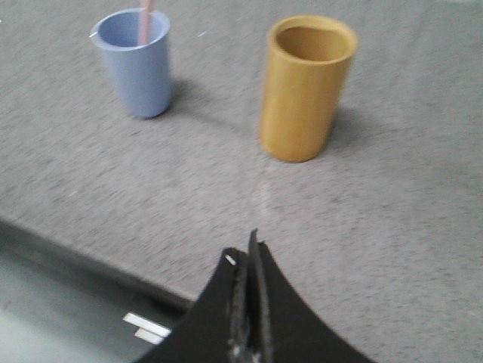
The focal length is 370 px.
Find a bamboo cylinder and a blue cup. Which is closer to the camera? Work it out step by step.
Bamboo cylinder: pixel (305, 91), depth ≈ 34.4 cm
Blue cup: pixel (136, 67), depth ≈ 39.6 cm
Depths: 34.4 < 39.6
Closer to the camera: bamboo cylinder
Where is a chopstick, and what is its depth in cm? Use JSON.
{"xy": [145, 16], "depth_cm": 35.3}
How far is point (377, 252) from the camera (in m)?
0.36
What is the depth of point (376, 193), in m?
0.40
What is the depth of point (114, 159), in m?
0.43
